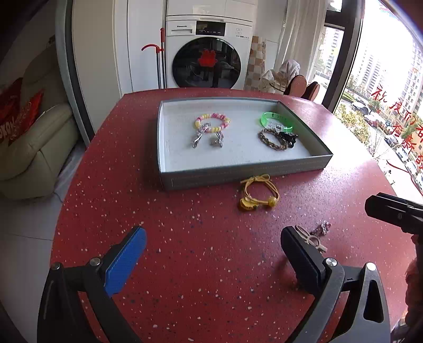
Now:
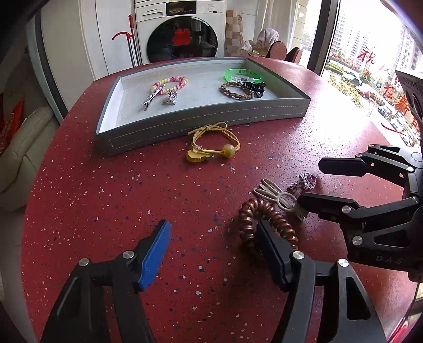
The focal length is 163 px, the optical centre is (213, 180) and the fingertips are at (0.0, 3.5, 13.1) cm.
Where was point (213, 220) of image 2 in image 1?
[261, 256]
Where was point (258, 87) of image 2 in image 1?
[291, 138]
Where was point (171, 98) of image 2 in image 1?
[219, 140]
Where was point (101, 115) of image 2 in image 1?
[157, 149]
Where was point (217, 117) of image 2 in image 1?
[264, 170]
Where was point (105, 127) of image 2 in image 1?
[161, 162]
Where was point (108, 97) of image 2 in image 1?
[157, 126]
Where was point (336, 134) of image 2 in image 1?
[347, 184]
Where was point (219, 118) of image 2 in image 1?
[265, 171]
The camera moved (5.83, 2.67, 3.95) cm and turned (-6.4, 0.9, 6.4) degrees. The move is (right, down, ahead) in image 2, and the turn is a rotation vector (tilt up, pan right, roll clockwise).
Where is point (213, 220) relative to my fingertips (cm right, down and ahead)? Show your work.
In image 1: (261, 256)
Lens distortion: too large to triangulate
Depth by eye ≈ 13.0 cm
Right of the camera = (x − centre x) × depth / focal length = (213 − 213) × 13.0 / 163 = 0.0 cm
Down from the camera = (y − centre y) × depth / focal length = (220 − 180) × 13.0 / 163 = 3.2 cm
From the fingertips = (right, down, depth) − fingertips = (0.0, 3.2, 13.0) − (0.0, 3.5, 13.1) = (0.0, -0.3, -0.1) cm
Is that point where the fingertips would close? yes
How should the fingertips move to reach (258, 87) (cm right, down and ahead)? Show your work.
In image 1: (291, 138)
Lens distortion: too large to triangulate
Depth by eye ≈ 22.7 cm
Right of the camera ≈ 7.3 cm
Down from the camera ≈ -15.0 cm
From the fingertips = (right, down, depth) − fingertips = (7.3, -15.0, 22.7) − (0.0, 3.5, 13.1) = (7.3, -18.5, 9.6) cm
Is that point where the fingertips would close? no
